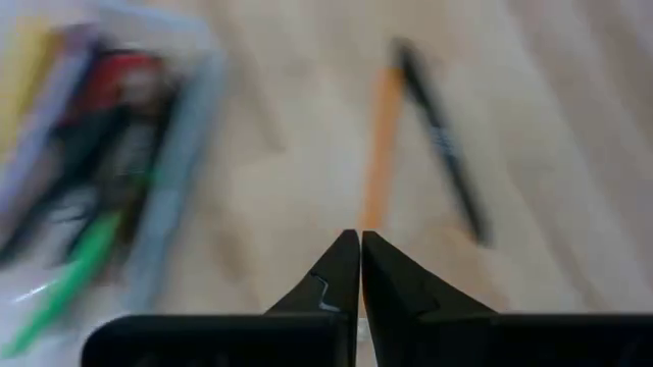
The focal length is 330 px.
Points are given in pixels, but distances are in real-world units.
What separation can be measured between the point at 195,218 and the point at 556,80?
0.257 m

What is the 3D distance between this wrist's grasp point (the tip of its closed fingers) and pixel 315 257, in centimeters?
10.4

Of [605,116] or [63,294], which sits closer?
[63,294]

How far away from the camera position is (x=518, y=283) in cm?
20.8

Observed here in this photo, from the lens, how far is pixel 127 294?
205 millimetres

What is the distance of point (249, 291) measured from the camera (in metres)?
0.206

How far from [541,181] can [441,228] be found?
7.4cm

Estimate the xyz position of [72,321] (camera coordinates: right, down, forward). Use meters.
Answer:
(-0.160, 0.084, 0.204)

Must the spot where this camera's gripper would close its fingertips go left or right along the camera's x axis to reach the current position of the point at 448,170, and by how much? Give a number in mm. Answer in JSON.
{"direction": "right", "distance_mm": 67}

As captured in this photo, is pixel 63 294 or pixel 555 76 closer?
pixel 63 294

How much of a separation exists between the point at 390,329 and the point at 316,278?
0.020 metres

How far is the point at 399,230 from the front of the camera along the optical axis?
8.29 inches

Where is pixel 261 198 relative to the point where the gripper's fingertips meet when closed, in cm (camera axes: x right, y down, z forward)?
(-5.3, -1.2, 10.2)

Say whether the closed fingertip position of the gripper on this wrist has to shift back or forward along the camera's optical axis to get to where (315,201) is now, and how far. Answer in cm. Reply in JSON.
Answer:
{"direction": "forward", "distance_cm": 10.2}

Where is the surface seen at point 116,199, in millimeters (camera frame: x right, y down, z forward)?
(-131, 7, 202)

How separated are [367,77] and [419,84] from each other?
35mm

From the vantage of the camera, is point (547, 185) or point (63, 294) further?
point (547, 185)

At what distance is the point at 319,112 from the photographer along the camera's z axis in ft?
0.711

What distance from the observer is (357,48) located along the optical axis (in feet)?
0.725

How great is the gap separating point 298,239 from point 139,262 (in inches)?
3.99

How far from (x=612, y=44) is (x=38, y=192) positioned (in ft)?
1.264

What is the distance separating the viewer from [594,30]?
22.5 centimetres

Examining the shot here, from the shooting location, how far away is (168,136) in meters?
0.210

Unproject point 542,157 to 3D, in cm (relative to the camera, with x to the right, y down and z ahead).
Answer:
(14.0, -2.0, 21.6)

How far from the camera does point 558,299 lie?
0.682 feet
